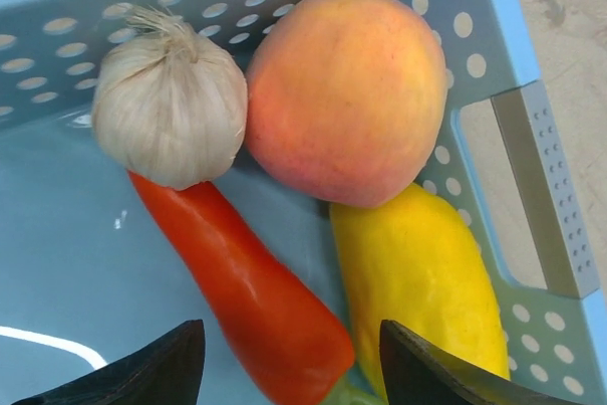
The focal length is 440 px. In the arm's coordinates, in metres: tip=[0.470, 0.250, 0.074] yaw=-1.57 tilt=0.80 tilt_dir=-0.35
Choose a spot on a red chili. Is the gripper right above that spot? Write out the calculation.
Red chili: at (285, 333)
Where the gripper would land: (278, 319)
Error right in the picture: about 0.002 m
Error up in the picture: about -0.005 m
Picture right, in the arm's axes = (cos(yaw), sin(yaw)) = (cos(-1.57), sin(-1.57)) = (0.001, -1.000)
Picture up, in the arm's axes = (-sin(yaw), cos(yaw)) = (1.000, 0.001)
Move = error right * picture right + error up * picture up = 0.002 * (0.001, -1.000) + (-0.005) * (1.000, 0.001) = (-0.005, -0.002) m
New position = tip + move = (0.470, 0.250) + (-0.005, -0.002) = (0.465, 0.248) m
Distance to move = sqrt((-0.005)^2 + (-0.002)^2) = 0.005 m
Lined up (within 0.02 m)? 0.005 < 0.02, so yes
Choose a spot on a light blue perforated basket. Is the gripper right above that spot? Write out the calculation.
Light blue perforated basket: at (28, 280)
Where the gripper would land: (278, 319)
Error right in the picture: about -0.088 m
Error up in the picture: about 0.013 m
Picture right, in the arm's axes = (cos(yaw), sin(yaw)) = (cos(-1.57), sin(-1.57)) = (0.001, -1.000)
Picture up, in the arm's axes = (-sin(yaw), cos(yaw)) = (1.000, 0.001)
Move = error right * picture right + error up * picture up = -0.088 * (0.001, -1.000) + 0.013 * (1.000, 0.001) = (0.013, 0.088) m
New position = tip + move = (0.470, 0.250) + (0.013, 0.088) = (0.483, 0.338) m
Distance to move = sqrt(0.013^2 + 0.088^2) = 0.089 m
Lined up (within 0.02 m)? 0.089 >= 0.02, so no
